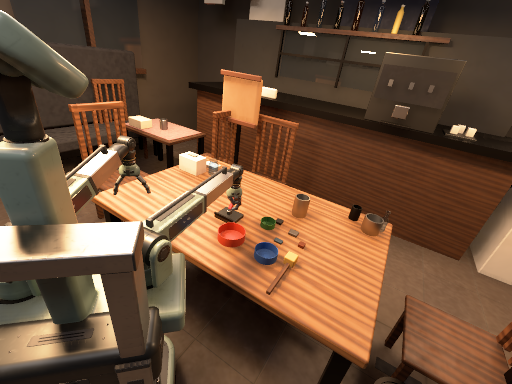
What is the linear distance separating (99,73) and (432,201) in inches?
176.86

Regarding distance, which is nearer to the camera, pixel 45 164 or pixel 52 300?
pixel 45 164

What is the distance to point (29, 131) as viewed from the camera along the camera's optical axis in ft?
1.54

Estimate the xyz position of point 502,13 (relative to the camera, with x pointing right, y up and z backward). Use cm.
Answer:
(278.5, 201.7, -278.0)

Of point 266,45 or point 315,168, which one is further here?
point 266,45

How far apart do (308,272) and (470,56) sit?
10.430 feet

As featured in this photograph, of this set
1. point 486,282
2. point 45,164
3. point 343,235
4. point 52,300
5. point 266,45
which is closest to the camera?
point 45,164

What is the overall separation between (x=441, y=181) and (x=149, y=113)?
4.57 metres

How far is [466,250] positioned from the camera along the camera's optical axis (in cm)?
286.6

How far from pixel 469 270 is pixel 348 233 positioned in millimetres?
2008

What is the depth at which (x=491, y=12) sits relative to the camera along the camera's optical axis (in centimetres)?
281.9

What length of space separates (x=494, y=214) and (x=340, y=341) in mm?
2872

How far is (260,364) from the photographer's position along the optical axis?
4.977 ft

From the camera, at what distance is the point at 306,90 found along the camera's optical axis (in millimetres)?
3713

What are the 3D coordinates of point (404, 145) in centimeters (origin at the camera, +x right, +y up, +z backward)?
(154.3, 48.3, -255.7)

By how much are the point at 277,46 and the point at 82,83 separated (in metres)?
3.87

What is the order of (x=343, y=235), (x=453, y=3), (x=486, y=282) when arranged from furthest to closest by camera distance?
(x=453, y=3) → (x=486, y=282) → (x=343, y=235)

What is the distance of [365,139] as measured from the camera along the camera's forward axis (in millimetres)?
2729

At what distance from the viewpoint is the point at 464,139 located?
2.29 m

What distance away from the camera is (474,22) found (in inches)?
114.71

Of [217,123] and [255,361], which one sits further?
[217,123]

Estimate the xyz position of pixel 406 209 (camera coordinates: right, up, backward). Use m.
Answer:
(1.691, -0.197, -2.765)

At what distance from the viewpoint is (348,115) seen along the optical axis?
8.928 ft
